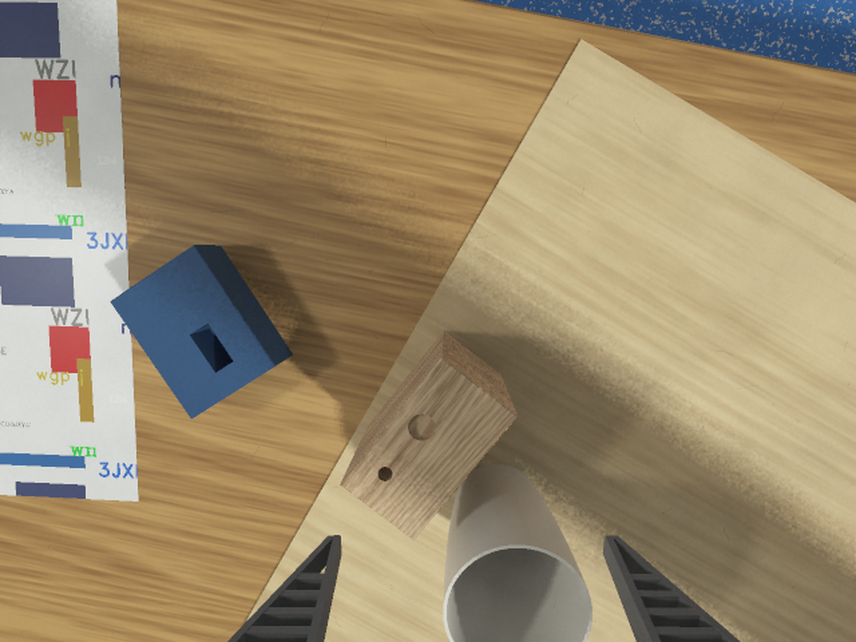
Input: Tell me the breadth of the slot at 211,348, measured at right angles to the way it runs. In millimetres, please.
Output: 11
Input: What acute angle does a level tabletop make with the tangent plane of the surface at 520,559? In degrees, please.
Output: 84
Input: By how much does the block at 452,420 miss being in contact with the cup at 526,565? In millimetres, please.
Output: 15
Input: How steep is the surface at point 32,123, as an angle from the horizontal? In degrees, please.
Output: 0
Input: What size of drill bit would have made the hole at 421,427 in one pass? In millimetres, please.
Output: 11
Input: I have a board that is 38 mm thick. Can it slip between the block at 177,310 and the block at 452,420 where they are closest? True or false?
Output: true
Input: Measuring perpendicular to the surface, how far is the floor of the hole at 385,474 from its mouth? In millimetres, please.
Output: 7
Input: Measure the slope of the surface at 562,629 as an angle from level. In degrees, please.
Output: 89
